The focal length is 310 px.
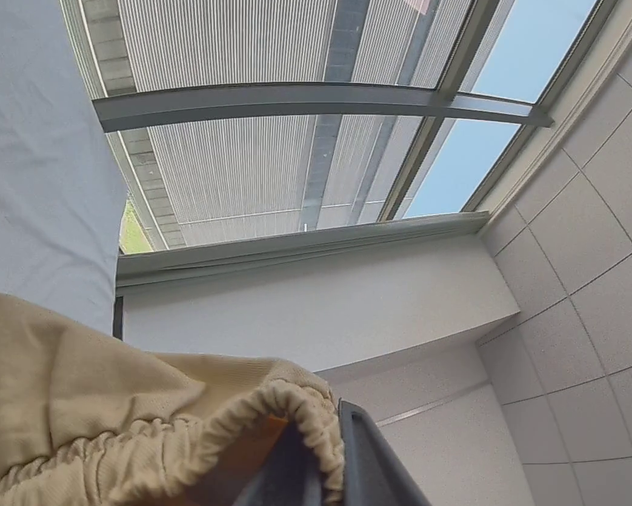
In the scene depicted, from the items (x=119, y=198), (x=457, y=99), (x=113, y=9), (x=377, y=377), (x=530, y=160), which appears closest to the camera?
(x=113, y=9)

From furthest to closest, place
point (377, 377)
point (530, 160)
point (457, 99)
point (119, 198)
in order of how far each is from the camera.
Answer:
point (377, 377)
point (530, 160)
point (457, 99)
point (119, 198)

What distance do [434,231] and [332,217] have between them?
86.5 centimetres

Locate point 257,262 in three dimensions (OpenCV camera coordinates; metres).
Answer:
(-0.374, 0.058, 2.005)

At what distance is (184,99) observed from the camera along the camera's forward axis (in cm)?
115.9

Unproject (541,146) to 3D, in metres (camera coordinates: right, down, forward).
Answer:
(1.537, -0.721, 1.778)

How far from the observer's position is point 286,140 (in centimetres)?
143.1

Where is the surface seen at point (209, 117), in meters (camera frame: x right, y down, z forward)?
(-0.437, -0.553, 1.187)

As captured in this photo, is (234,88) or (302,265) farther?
(302,265)

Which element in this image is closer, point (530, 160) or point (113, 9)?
point (113, 9)

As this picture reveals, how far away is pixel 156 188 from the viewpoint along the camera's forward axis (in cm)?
144.8

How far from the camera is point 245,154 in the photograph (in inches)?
57.00

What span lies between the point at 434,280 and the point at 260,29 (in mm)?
1962

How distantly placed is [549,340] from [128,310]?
283.5 cm

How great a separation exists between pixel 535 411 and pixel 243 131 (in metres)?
2.71

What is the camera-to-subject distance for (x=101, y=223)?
101.3 cm

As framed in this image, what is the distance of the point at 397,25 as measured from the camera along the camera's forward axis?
110.3cm

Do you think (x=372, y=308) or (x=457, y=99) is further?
(x=372, y=308)

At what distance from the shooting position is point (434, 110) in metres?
1.43

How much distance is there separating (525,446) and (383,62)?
115.51 inches

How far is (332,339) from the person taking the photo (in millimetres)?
1937

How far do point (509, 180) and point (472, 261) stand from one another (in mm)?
715

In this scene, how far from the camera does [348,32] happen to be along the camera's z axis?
3.531 ft
